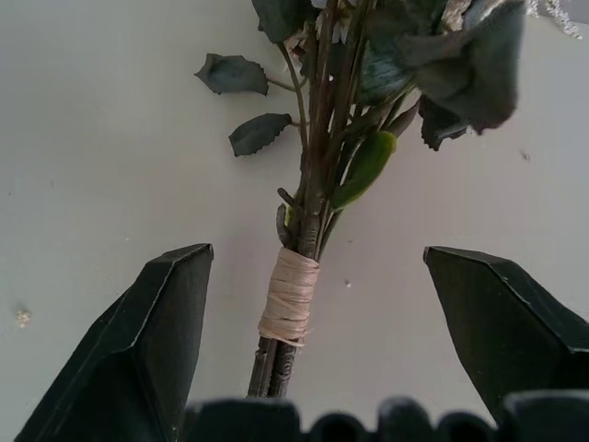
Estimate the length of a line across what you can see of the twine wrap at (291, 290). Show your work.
Actual size: about 2.7 cm
Edges: (279, 339), (301, 255)
Size in pixels = sqrt((301 - 279)^2 + (339 - 255)^2) = 87 px
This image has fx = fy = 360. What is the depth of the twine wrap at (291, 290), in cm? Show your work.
Distance from the camera = focal length * actual size / size in pixels = 360 * 2.7 / 87 = 11.2 cm
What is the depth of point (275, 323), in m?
0.12
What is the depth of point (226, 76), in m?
0.17
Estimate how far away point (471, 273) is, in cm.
8.1
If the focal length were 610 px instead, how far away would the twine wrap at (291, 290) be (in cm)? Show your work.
Distance from the camera = focal length * actual size / size in pixels = 610 * 2.7 / 87 = 18.9 cm
